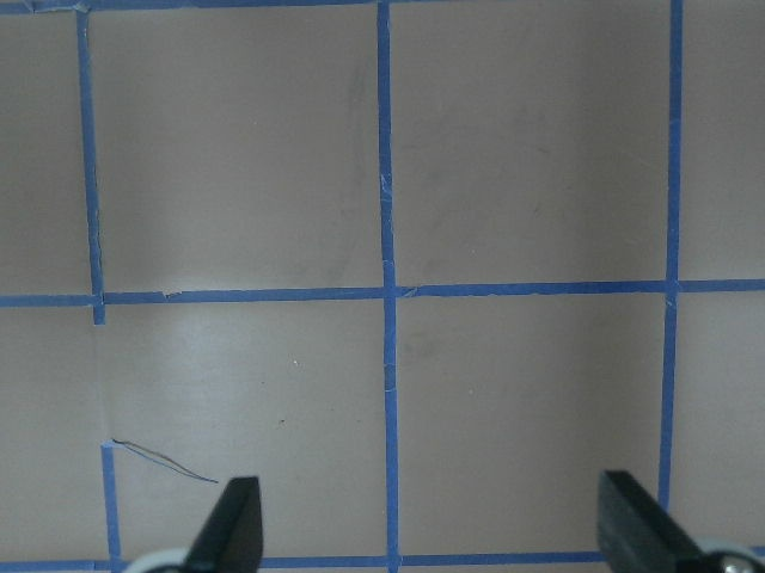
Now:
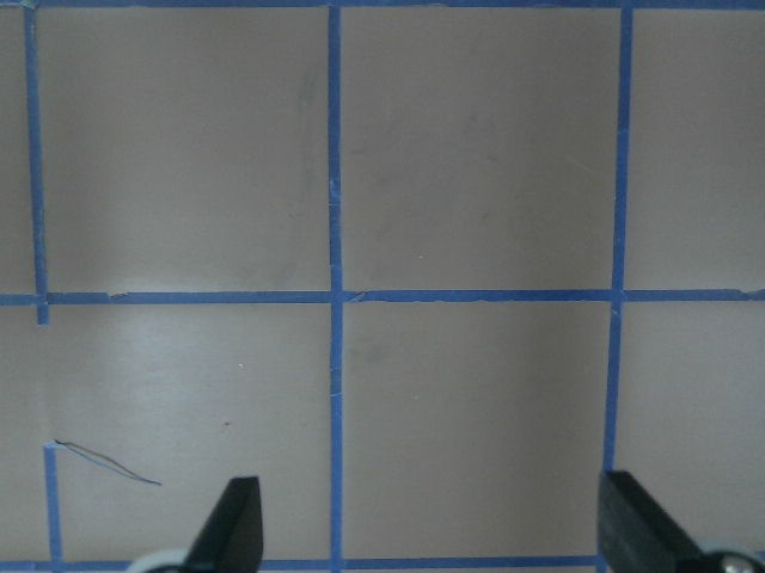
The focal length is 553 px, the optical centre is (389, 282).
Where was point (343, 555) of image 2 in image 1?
[400, 552]
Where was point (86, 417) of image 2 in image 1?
[143, 416]
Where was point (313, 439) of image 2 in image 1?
[368, 435]
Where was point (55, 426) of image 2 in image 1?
[112, 426]
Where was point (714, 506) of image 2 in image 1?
out of view
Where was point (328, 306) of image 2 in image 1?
[381, 301]
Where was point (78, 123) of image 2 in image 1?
[132, 125]
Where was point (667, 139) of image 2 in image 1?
[720, 126]
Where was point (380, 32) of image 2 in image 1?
[430, 27]
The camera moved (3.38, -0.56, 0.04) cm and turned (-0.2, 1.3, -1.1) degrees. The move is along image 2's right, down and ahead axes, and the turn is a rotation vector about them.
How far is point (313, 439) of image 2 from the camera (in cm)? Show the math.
Match in image 1: (368, 435)
Lens distortion: small
With the camera's turn undone = (368, 435) rotated by (0.2, -1.3, 1.1) degrees = (353, 433)
Shift in x = 353 - 313 = 40 px
Pixels from centre = 353 - 389 = -36 px
Depth = (focal length · move right - pixels from centre · move ahead) / shift = (553 · 3.38 - (-36) · 0.04) / 40 = (1869.14 - (-1.44)) / 40 = 1870.58 / 40 = 46.8 cm
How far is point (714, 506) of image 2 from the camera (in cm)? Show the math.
Match in image 1: out of view, so can't triangulate
Depth by eye ≈ 49.3 cm
